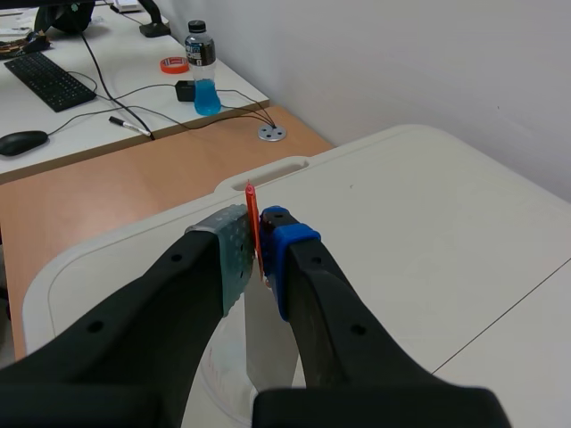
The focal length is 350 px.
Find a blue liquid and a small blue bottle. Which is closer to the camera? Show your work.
Blue liquid: pixel (207, 102), depth: about 92.3 cm
Small blue bottle: pixel (201, 49), depth: about 81.0 cm
Depths: 81.0 < 92.3
Closer: small blue bottle
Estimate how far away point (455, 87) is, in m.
0.549
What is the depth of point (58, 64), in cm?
111.8
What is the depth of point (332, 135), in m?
0.858
